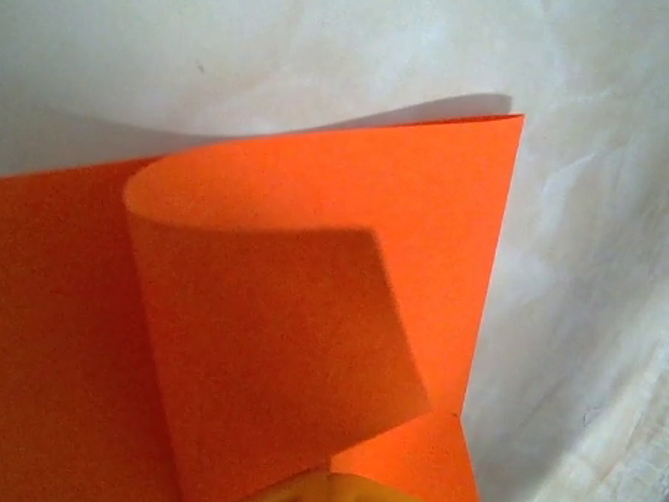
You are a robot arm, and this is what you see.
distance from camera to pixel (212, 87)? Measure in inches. approximately 2.3 inches
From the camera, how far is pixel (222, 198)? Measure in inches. approximately 2.4 inches
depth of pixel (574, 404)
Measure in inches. approximately 6.7 inches
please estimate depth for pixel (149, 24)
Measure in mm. approximately 51 millimeters
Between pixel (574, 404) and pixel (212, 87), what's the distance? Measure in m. approximately 0.154 meters
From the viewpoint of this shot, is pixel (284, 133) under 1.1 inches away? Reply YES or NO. NO
